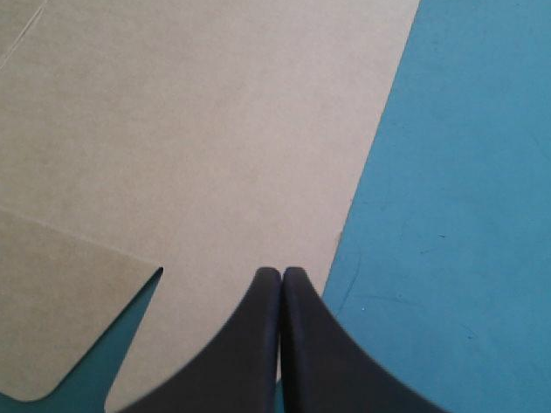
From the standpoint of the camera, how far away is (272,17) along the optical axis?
344mm

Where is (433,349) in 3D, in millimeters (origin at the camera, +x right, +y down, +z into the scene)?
(94, 85, 264)

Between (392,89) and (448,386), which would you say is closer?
(448,386)

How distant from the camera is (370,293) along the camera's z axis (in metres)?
0.273

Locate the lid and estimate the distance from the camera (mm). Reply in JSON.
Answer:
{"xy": [173, 127], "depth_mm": 308}

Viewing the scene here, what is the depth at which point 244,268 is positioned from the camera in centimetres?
27.6

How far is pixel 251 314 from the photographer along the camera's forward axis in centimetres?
9.2

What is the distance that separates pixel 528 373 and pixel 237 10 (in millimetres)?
324

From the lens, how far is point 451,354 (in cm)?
26.3

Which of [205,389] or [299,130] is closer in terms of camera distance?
[205,389]

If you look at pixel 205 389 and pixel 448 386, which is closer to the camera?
pixel 205 389

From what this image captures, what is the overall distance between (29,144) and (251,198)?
0.159 m

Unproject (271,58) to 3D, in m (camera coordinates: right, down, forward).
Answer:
(-0.003, -0.116, 0.331)

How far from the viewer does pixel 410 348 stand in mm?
264

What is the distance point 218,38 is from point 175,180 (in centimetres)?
12.3

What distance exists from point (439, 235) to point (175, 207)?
176 mm

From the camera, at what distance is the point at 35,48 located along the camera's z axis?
324 millimetres

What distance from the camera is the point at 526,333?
0.882ft
